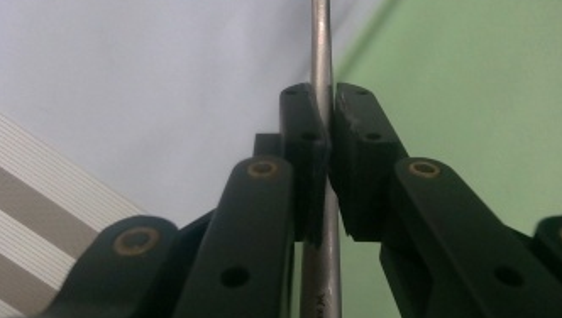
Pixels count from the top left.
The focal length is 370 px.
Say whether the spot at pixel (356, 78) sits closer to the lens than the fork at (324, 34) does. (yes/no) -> No
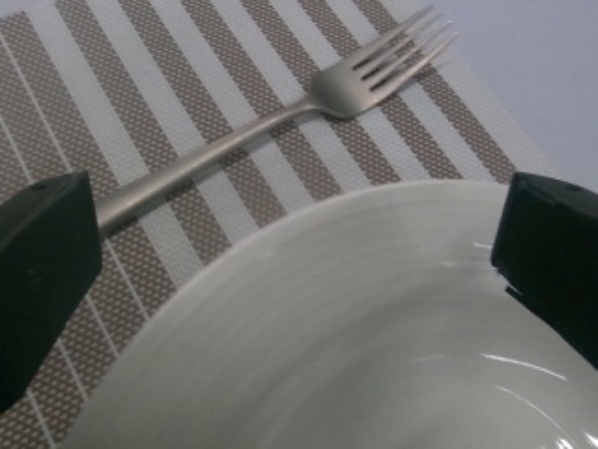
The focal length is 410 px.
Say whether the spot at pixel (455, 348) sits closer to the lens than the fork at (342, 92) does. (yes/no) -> Yes
